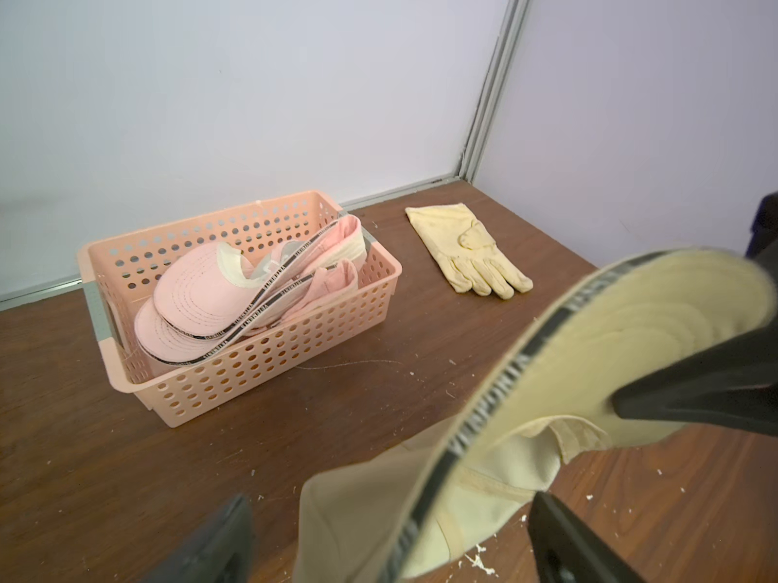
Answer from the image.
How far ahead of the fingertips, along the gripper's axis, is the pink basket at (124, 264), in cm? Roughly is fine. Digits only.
30
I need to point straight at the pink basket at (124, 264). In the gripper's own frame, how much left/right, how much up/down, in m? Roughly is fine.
0.30 left, then 0.03 down
